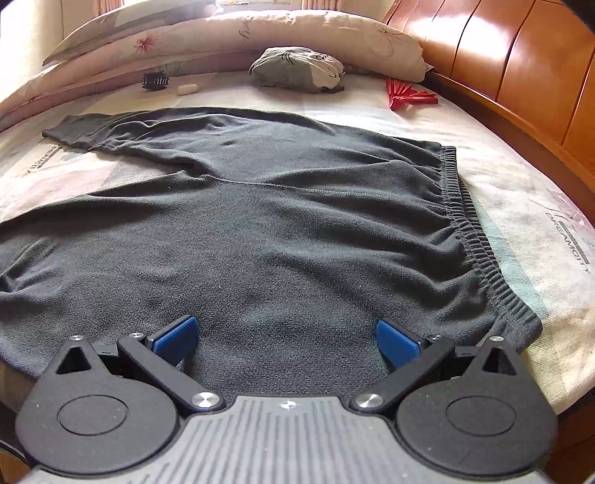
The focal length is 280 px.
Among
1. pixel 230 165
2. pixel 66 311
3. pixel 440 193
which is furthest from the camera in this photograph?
pixel 230 165

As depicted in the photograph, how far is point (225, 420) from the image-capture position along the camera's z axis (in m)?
0.05

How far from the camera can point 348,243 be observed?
0.20 meters

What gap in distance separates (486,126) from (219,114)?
667 millimetres

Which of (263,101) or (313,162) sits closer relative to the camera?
(313,162)

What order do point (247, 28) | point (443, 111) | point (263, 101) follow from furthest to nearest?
point (247, 28)
point (443, 111)
point (263, 101)

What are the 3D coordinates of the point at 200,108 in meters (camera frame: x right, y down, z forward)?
(-0.146, -0.247, 0.398)

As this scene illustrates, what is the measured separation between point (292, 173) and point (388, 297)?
14.3 cm

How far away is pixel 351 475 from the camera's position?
36 mm

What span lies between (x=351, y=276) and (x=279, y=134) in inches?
8.85

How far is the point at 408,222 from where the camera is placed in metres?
0.21

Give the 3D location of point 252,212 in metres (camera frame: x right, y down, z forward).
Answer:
(-0.029, -0.035, 0.217)

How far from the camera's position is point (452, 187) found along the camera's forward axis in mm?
237

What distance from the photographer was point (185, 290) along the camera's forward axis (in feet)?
0.53

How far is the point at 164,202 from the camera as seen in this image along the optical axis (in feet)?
0.71

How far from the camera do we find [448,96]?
0.68 meters

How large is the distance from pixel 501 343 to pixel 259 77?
63.9 cm

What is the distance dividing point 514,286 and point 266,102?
466 mm

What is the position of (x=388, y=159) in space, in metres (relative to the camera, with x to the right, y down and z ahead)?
(0.110, -0.107, 0.279)

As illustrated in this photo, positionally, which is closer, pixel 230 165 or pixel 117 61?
pixel 230 165

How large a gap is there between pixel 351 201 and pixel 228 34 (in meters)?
0.75

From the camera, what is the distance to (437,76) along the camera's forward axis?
70.7 cm
